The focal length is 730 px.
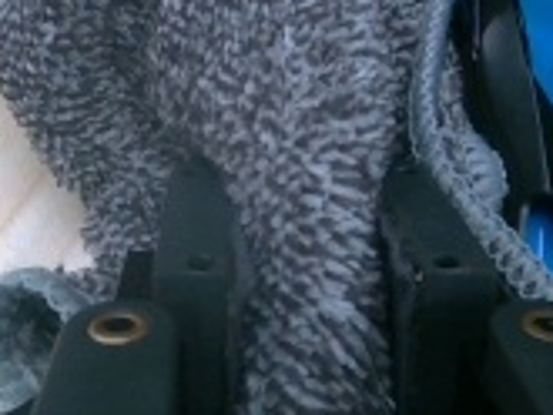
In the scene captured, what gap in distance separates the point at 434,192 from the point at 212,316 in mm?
30

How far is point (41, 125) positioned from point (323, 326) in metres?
0.053

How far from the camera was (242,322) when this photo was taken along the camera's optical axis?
3.13 inches

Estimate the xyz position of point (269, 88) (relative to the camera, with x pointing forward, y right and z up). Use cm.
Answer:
(8.6, -0.1, 1.4)

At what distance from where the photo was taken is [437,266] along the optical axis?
0.074m

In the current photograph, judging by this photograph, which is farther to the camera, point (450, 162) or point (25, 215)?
point (25, 215)

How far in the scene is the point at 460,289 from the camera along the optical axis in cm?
7.2

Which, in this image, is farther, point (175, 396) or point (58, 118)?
point (58, 118)

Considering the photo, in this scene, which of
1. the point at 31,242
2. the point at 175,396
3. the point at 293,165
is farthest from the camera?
the point at 31,242

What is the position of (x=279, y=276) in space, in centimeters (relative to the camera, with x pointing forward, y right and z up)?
(8.1, 0.0, -0.7)

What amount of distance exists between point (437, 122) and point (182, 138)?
33mm

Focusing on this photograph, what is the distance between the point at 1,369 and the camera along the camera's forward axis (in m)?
0.092

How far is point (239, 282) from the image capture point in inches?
3.08

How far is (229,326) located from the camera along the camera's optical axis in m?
0.074

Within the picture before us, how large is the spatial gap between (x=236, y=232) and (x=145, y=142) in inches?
1.03

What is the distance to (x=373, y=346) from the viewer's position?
7.9 centimetres

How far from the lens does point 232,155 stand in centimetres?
8.9

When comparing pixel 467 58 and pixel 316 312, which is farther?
pixel 467 58

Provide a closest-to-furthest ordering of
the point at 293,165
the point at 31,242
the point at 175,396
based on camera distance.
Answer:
1. the point at 175,396
2. the point at 293,165
3. the point at 31,242

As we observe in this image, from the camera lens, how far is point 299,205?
82mm

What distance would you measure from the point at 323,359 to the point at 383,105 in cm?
3.1

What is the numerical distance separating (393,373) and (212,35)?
0.045m

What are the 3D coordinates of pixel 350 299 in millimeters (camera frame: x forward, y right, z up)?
(79, 8, -10)
